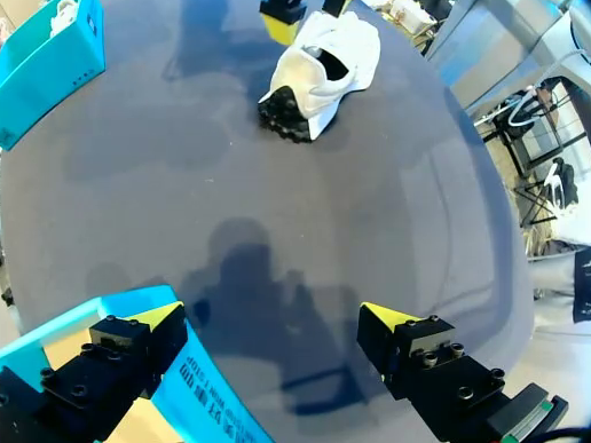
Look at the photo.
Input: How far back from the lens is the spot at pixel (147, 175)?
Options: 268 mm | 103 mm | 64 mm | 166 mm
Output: 268 mm
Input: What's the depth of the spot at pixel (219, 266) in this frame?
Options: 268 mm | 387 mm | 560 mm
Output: 268 mm
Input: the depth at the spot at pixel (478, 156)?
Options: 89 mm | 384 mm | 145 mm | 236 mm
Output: 384 mm
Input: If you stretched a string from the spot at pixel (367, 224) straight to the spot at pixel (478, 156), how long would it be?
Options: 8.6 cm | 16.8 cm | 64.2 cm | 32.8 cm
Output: 32.8 cm
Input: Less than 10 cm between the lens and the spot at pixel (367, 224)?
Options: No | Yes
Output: No
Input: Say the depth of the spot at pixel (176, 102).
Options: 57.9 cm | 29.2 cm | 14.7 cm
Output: 29.2 cm
